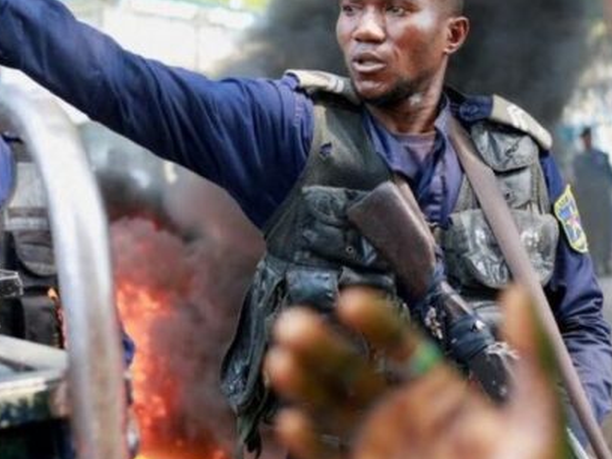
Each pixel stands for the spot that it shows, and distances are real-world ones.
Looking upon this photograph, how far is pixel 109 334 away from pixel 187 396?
547 centimetres

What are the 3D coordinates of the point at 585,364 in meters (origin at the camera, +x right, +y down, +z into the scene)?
(0.65, 0.31, 3.35)

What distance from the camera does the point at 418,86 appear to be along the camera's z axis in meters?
3.39

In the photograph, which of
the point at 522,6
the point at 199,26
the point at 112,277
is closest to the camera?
the point at 112,277

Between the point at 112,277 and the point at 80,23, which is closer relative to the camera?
the point at 112,277

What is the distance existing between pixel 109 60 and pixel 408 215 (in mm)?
697

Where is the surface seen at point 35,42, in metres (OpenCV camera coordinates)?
(-0.54, -0.37, 2.86)

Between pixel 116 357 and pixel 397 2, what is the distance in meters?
1.85

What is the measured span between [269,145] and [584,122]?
30.0 ft

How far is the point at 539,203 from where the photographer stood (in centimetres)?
339

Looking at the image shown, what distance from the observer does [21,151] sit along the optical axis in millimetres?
4550

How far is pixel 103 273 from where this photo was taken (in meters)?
1.74

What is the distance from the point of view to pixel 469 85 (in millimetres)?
9844

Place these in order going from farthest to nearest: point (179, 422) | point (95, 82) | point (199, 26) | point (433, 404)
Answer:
point (199, 26) > point (179, 422) > point (95, 82) > point (433, 404)

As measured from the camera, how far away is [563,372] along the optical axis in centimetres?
312

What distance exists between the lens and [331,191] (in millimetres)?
3157

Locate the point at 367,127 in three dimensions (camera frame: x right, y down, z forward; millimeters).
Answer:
(141, -235, 3307)

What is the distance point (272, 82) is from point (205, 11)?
11.9 metres

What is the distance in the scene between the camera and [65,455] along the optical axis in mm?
1796

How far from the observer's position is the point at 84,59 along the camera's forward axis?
2.92 meters

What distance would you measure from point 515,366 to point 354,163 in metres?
0.61

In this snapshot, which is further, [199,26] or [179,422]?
[199,26]

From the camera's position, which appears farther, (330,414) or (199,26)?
(199,26)
